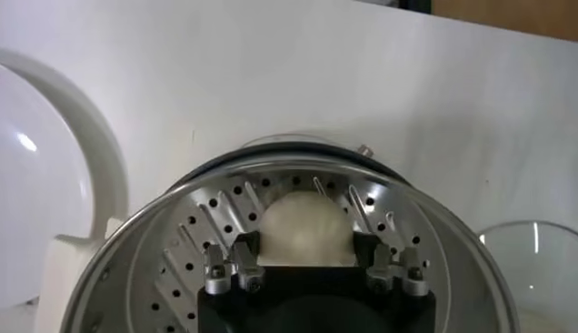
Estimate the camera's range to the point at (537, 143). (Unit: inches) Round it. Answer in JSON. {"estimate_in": 15}
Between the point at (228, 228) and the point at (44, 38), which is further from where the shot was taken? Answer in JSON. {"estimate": "point at (44, 38)"}
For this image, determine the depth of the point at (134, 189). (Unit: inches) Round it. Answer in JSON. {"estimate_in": 15}
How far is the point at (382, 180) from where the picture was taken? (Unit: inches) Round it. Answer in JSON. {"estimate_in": 7}
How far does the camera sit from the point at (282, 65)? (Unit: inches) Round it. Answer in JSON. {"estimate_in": 14}
